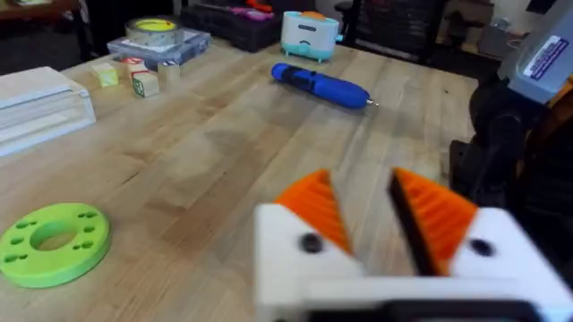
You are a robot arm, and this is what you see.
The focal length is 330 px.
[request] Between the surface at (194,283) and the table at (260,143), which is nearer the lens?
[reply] the surface at (194,283)
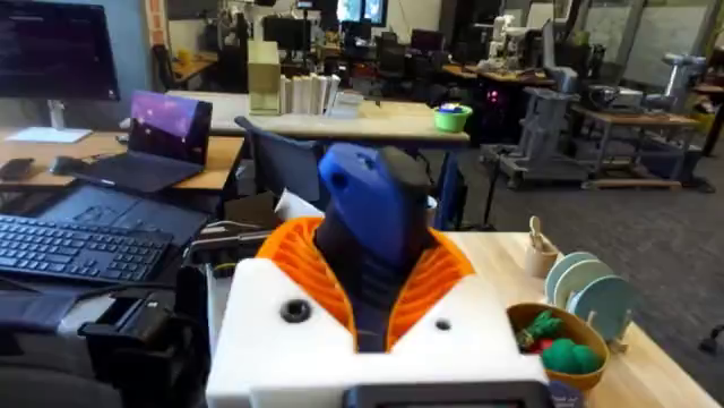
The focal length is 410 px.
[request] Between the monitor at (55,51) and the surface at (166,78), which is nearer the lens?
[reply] the monitor at (55,51)
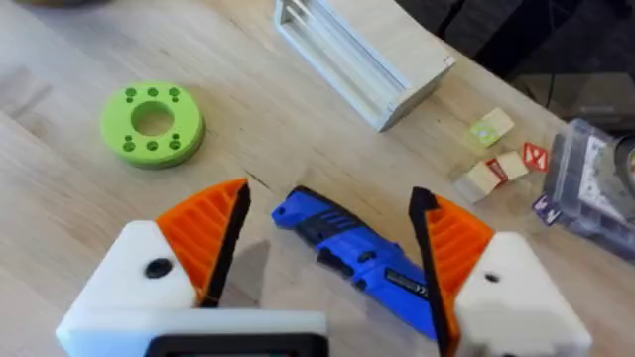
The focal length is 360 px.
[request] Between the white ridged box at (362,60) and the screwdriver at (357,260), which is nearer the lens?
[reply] the screwdriver
